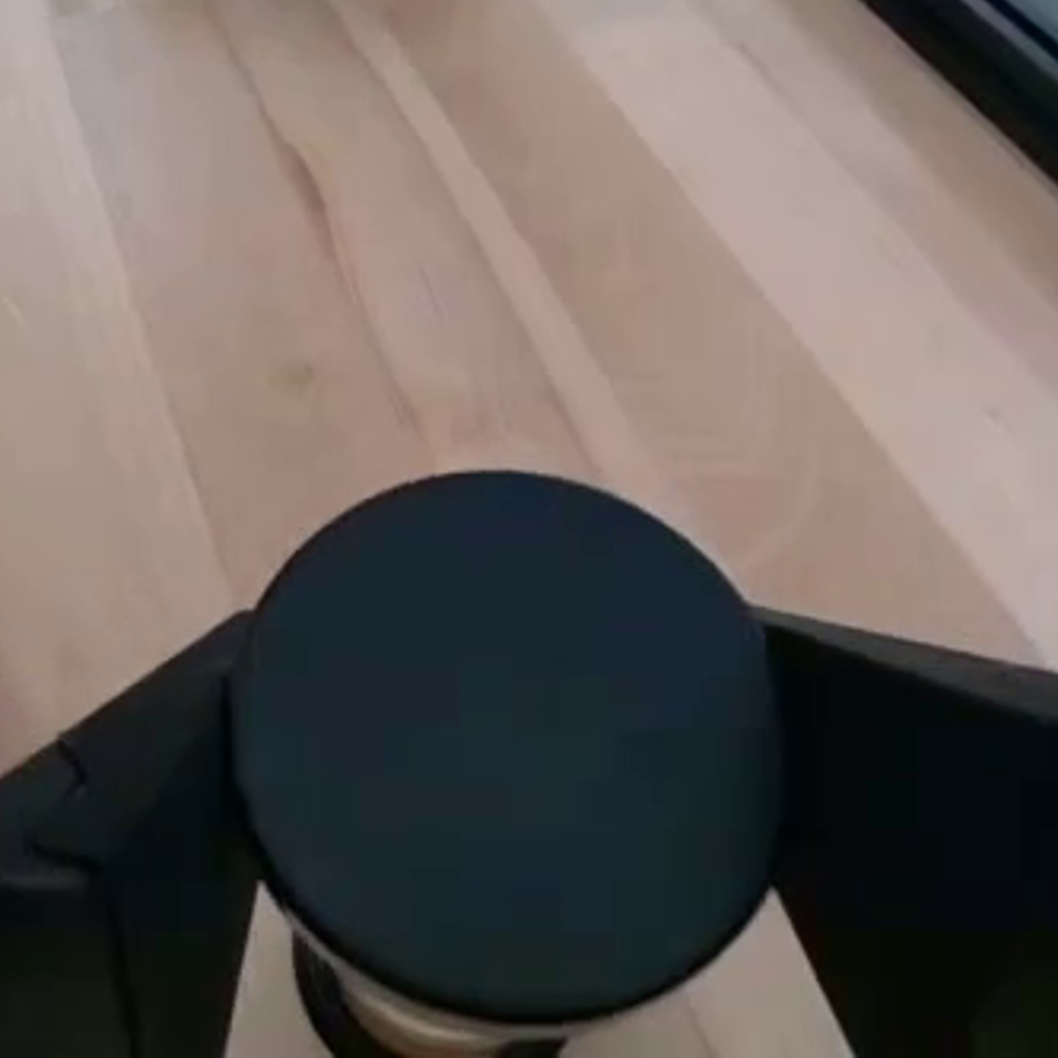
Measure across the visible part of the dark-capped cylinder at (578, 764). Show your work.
Actual span ≈ 4.3 cm
Edges: (233, 764), (779, 764)
Span in the image = 779 − 233 = 546 px
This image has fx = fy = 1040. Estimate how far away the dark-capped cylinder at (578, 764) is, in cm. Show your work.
Depth = focal length × actual span ÷ span in the image = 1040 × 4.3 ÷ 546 = 8.2 cm
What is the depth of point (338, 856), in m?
0.078
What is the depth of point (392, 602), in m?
0.088
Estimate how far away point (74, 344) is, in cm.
23.2
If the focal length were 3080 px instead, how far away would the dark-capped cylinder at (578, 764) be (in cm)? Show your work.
Depth = focal length × actual span ÷ span in the image = 3080 × 4.3 ÷ 546 = 24.3 cm
